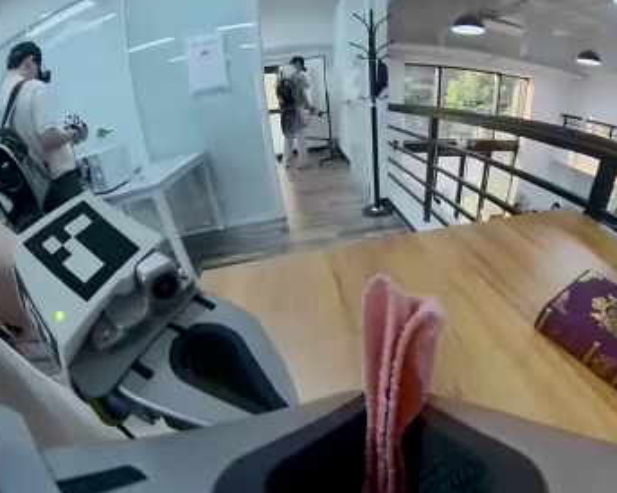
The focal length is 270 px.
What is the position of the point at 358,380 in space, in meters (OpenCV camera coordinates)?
(0.053, 0.159, 0.299)

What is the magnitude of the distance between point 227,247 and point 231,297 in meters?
2.137

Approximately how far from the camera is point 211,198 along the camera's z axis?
2.652 m

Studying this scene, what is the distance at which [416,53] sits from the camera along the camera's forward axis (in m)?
4.311

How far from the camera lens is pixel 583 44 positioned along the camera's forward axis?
259.8 cm

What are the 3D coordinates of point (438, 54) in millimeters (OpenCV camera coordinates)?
(2225, -3757, 4229)

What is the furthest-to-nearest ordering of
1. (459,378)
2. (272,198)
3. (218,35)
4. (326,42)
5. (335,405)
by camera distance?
(326,42) → (272,198) → (218,35) → (459,378) → (335,405)

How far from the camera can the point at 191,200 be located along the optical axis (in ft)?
8.768

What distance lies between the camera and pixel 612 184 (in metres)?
0.483

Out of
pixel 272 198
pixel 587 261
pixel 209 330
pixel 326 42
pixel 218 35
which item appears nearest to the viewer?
pixel 209 330

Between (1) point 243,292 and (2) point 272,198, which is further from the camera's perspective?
(2) point 272,198

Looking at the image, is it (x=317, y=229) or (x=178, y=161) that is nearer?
(x=178, y=161)

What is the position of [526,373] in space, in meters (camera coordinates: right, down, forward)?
(0.252, 0.156, 0.237)

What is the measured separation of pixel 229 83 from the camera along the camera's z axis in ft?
7.135

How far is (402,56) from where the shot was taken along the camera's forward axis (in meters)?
4.410

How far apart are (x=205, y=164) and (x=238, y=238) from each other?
0.730 m

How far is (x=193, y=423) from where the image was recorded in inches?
5.18

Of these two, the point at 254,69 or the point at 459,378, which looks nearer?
the point at 459,378

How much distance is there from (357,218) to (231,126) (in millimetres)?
1397

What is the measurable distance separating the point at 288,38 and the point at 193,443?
4.842 metres

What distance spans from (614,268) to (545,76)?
21.031 ft

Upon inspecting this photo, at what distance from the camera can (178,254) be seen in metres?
1.804

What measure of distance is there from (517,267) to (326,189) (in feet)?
9.983
